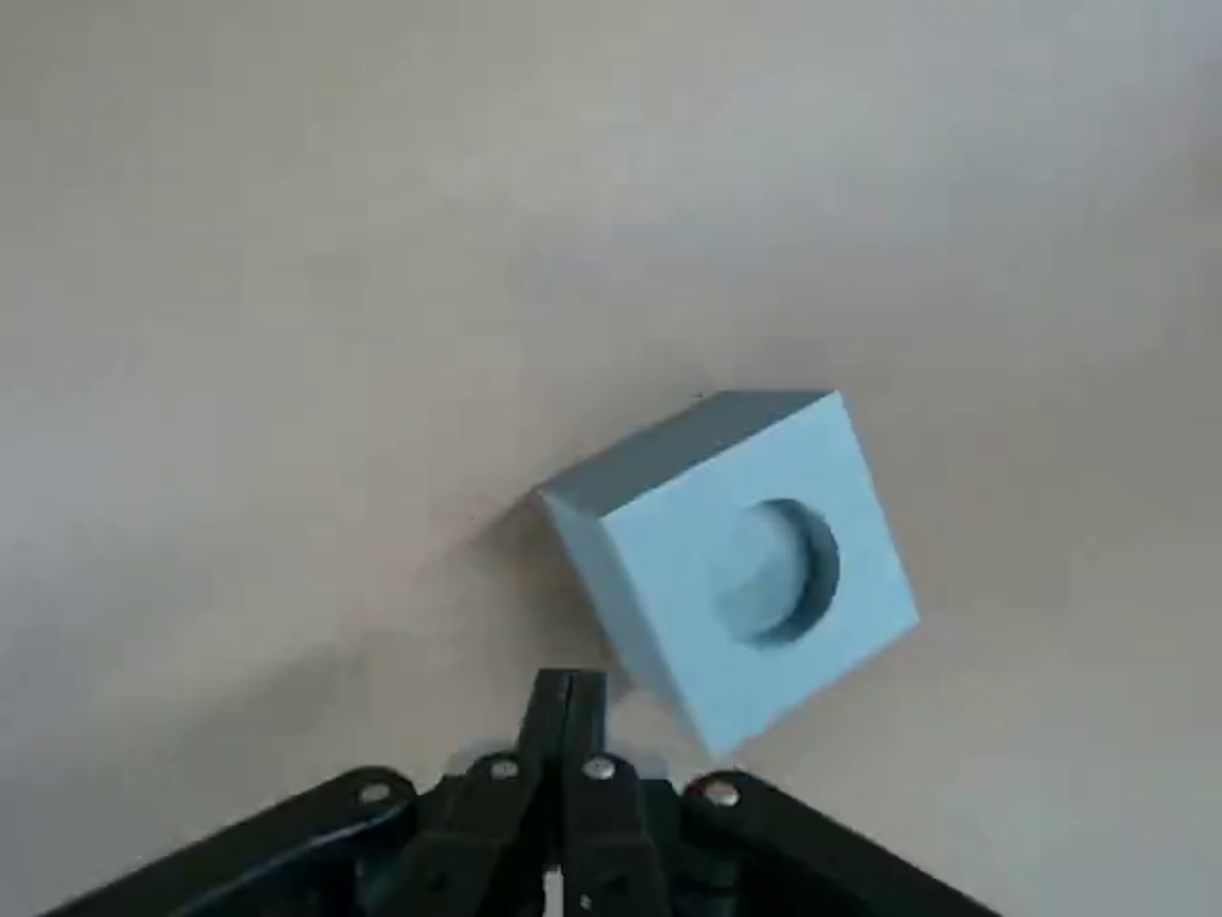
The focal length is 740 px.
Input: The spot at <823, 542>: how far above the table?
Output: 71 mm
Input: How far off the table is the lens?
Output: 293 mm
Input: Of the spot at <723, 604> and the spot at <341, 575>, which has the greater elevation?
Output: the spot at <723, 604>
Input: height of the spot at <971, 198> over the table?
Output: 0 mm
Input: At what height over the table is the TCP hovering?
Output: 149 mm
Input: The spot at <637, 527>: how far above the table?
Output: 78 mm
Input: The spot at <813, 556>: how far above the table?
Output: 66 mm
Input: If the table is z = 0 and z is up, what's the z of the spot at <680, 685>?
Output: 79 mm
